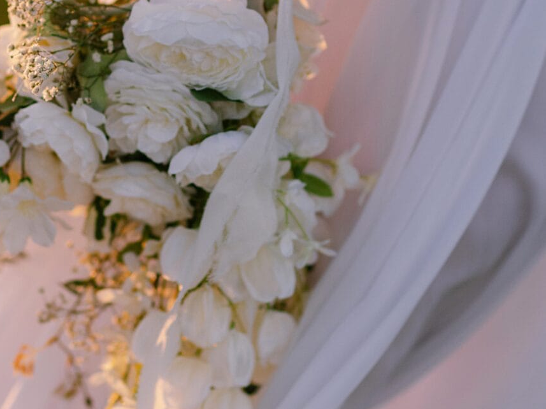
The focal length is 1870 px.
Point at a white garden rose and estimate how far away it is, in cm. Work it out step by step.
Location: (201, 35)
Opposite edges: (136, 4), (260, 65)
Size in the image = √((260 - 136)² + (65 - 4)²) = 138 px
True size ≈ 10.5 cm
Distance = focal length · true size / size in the image = 1870 · 10.5 / 138 = 142.3 cm
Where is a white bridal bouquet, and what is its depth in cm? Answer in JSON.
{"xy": [142, 178], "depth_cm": 145.7}
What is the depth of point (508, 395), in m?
1.795
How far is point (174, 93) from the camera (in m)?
1.411
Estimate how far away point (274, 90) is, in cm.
143.7
